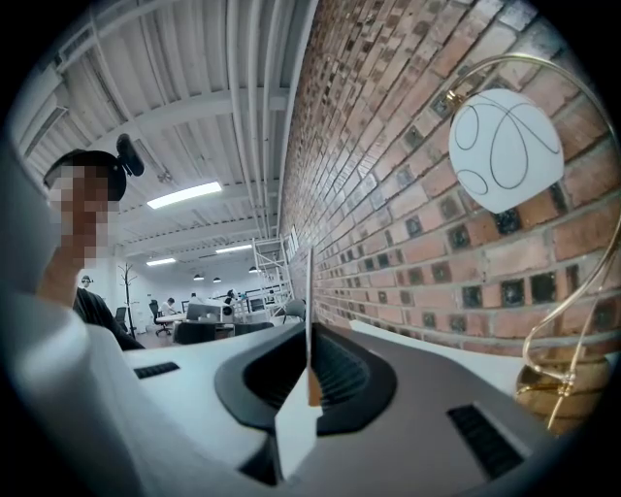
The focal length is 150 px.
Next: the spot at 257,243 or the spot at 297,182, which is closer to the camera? the spot at 297,182
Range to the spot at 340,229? 680 millimeters
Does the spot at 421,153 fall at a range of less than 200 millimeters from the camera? no
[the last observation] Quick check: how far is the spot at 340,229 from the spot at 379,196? 288 millimeters
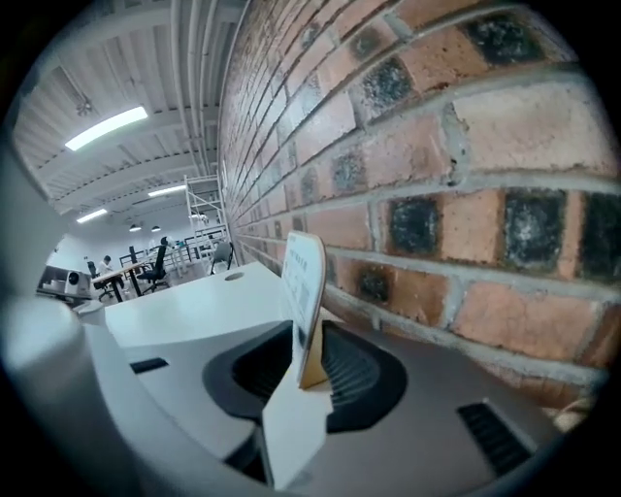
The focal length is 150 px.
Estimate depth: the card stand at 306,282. 102 millimeters
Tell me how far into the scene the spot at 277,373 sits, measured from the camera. 78 millimeters
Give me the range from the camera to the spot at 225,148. 1000 millimeters
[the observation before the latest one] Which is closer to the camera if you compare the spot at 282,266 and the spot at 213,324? the spot at 213,324
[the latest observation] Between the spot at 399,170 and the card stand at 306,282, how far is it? 111 millimeters
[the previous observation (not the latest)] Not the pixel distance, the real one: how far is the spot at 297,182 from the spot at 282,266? 1997 millimeters
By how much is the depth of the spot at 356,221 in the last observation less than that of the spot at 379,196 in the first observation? 263 millimeters
